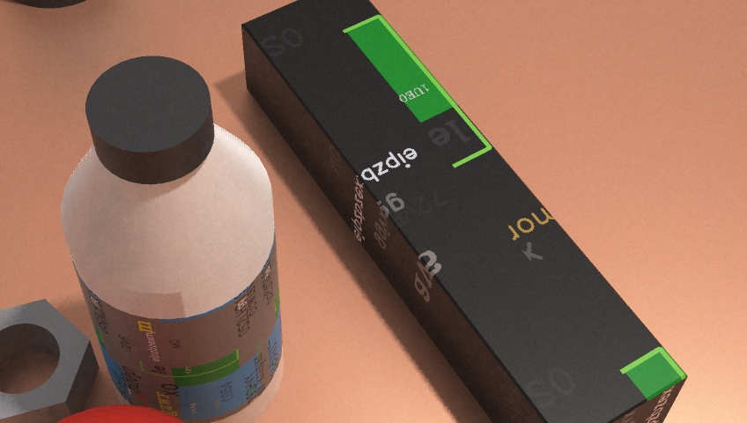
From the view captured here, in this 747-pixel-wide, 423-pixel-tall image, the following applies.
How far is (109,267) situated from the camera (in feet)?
1.031

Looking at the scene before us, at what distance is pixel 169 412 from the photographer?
1.233 feet

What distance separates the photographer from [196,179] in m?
0.305

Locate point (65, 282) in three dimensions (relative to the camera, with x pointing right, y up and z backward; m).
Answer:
(-0.107, -0.025, -0.427)

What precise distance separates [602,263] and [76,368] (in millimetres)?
186

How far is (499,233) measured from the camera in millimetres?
399

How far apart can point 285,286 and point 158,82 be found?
0.144 meters

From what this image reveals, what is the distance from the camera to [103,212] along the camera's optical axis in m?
0.309

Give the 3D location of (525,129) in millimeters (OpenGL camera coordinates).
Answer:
(59, 32, -471)

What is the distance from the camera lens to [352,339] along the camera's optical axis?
41.8cm

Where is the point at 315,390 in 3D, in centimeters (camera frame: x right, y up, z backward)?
(-1.9, -6.0, -40.7)

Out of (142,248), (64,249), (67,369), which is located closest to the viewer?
(142,248)

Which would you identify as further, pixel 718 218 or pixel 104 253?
pixel 718 218

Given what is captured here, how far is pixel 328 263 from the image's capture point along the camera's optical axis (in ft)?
1.426

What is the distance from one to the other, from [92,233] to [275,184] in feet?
0.475

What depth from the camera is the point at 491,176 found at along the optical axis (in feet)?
1.349

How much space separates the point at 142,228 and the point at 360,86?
144 millimetres

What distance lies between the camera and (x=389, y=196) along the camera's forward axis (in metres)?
0.405

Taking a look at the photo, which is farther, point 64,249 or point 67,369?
point 64,249

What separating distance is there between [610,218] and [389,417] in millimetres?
115

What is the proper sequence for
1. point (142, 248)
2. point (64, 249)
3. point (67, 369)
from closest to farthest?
1. point (142, 248)
2. point (67, 369)
3. point (64, 249)
